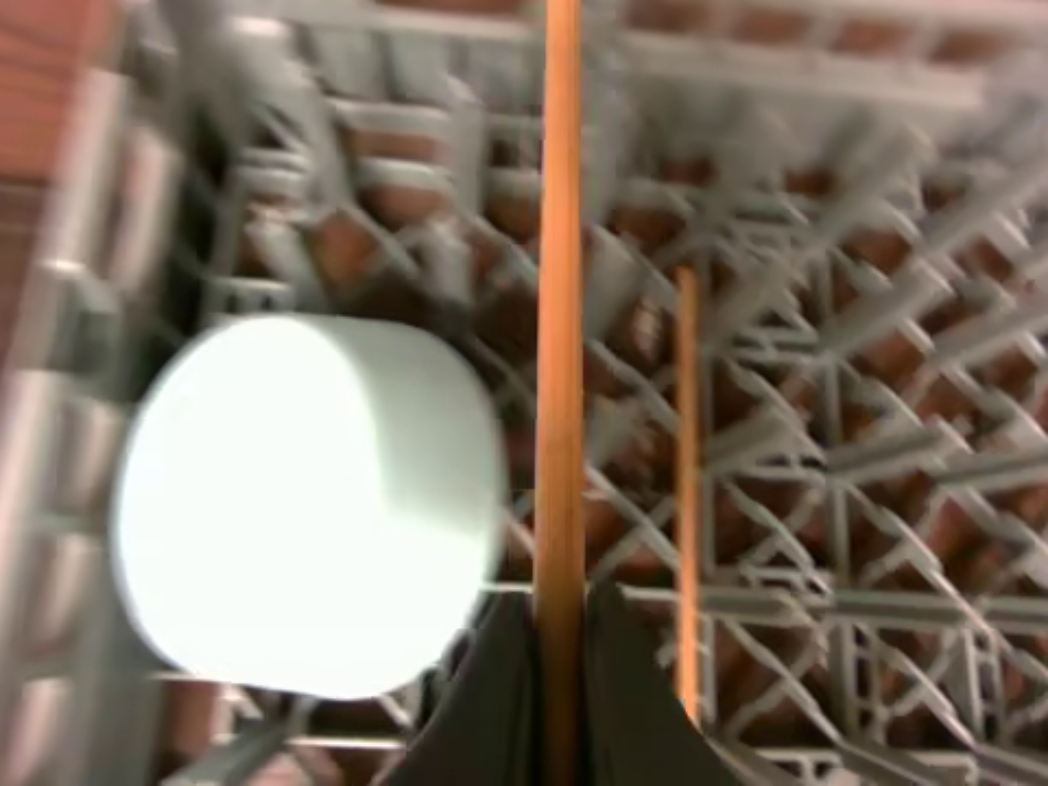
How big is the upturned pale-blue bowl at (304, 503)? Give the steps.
True span ≈ 11.3 cm
Edges: (118, 473), (502, 532)
Span in the image = sqrt((502 - 118)^2 + (532 - 473)^2) = 389 px
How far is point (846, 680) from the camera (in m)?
0.27
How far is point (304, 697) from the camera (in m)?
0.25
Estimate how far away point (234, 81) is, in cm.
28.2
